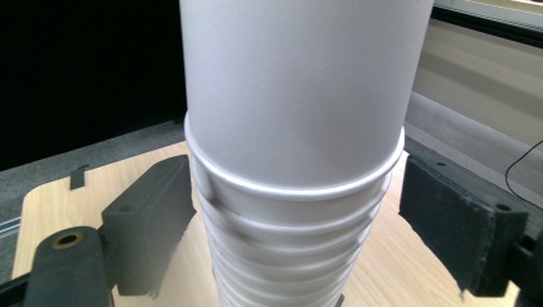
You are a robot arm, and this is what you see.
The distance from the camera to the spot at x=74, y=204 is 0.42 metres.
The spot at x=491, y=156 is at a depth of 1.43 metres.
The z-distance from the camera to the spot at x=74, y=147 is 1.42 metres.
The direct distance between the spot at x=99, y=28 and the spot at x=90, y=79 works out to 0.24 metres.
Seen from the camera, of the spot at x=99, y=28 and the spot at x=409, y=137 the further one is the spot at x=409, y=137.
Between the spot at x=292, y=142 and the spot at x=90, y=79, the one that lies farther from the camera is the spot at x=90, y=79.
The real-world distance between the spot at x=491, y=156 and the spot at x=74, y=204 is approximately 1.75 metres.
